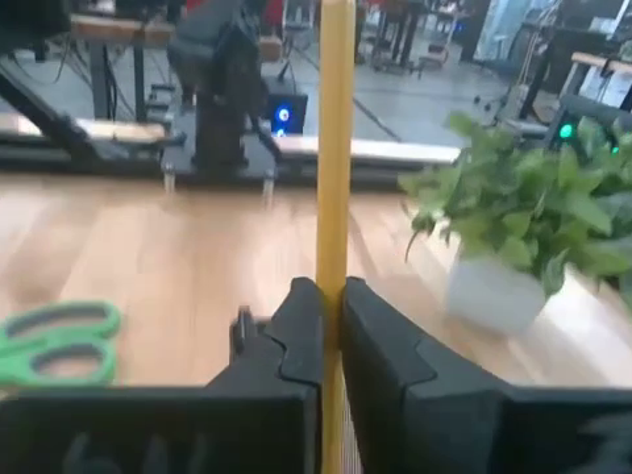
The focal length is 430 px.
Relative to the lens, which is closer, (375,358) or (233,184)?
(375,358)

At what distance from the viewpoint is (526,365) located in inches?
12.09

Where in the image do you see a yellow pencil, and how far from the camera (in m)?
[333,158], 0.094 m

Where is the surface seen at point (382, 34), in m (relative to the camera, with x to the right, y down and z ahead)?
(0.718, -2.208, 4.714)

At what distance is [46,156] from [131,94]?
8.269 ft

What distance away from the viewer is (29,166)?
421 millimetres

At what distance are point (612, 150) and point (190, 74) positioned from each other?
345 millimetres

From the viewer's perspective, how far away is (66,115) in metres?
0.42

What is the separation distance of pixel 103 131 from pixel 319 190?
0.57 metres

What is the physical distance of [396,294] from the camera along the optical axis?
1.157 ft

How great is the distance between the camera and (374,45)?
4766 mm

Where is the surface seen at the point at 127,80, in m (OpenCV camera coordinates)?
(-1.185, -0.979, 2.579)

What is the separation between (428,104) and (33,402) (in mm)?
4957

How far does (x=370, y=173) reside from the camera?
0.53 metres

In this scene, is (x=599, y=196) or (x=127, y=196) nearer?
(x=599, y=196)

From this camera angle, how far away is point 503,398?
3.8cm

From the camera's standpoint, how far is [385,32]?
4.69m

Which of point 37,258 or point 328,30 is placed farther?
point 37,258
